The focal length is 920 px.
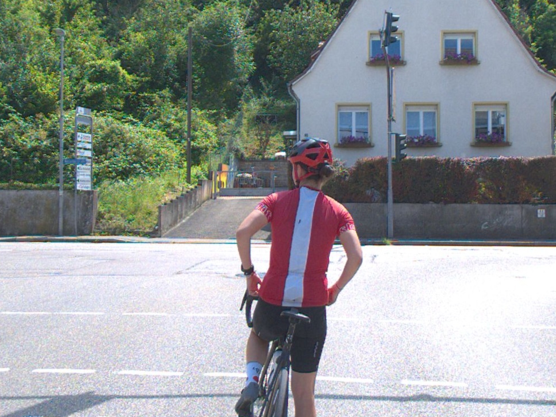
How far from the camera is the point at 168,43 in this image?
2084 inches

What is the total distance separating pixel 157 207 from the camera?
32.0 meters

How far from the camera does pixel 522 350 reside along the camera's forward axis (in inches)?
340

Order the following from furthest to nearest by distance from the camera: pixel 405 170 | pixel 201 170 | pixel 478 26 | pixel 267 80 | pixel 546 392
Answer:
pixel 267 80 > pixel 201 170 > pixel 478 26 > pixel 405 170 > pixel 546 392

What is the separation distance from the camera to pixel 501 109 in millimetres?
34860

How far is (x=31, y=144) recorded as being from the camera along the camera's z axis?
32.0 meters

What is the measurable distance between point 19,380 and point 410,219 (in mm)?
23265

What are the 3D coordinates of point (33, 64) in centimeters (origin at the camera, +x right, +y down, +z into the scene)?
(-994, -559, 3731)

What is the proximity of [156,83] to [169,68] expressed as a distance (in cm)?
142

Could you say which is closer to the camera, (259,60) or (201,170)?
(201,170)

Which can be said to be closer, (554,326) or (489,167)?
(554,326)

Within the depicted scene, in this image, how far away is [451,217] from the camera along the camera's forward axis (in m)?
29.4

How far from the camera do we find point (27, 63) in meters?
36.1

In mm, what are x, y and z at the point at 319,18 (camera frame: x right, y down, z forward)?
(2662, -11818, 59791)

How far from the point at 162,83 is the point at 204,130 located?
23.5ft

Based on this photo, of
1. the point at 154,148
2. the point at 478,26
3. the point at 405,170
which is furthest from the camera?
the point at 154,148

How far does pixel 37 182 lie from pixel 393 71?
43.2 feet

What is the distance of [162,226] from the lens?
101 ft

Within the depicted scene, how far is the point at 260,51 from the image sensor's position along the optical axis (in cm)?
6493

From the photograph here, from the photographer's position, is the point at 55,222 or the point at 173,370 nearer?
the point at 173,370

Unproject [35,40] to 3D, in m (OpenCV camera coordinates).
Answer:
(-11.61, -7.64, 43.85)

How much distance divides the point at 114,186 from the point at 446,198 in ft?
38.7

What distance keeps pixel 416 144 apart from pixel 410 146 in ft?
1.19
